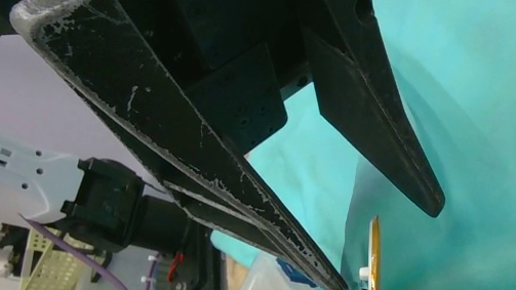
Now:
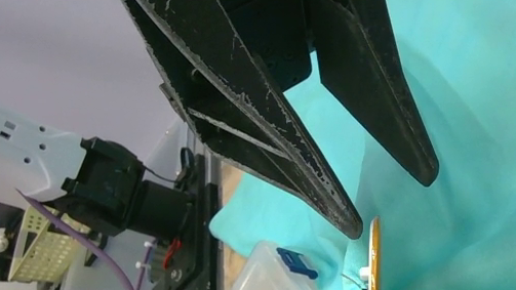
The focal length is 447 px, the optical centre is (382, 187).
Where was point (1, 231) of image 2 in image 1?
[9, 250]
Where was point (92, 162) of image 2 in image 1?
[90, 183]
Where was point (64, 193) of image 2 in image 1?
[63, 215]
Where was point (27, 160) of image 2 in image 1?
[24, 186]
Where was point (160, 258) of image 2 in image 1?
[165, 270]
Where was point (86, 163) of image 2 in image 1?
[84, 184]
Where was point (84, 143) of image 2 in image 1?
[81, 165]
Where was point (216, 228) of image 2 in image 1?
[218, 239]
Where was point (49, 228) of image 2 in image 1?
[54, 247]
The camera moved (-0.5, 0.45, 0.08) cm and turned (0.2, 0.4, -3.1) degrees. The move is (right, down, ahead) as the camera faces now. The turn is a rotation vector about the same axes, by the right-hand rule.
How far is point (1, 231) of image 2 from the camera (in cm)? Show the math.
Match in image 1: (9, 250)
Lens distortion: too large to triangulate
Depth ~ 150.9 cm
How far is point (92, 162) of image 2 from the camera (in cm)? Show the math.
Match in image 1: (90, 183)
Lens distortion: small
With the camera's turn undone = (90, 183) rotated by (-0.2, -0.4, 3.1) degrees = (86, 169)
Shift in y = 169 - 162 = 7 px, too small to triangulate
Depth ~ 46.2 cm
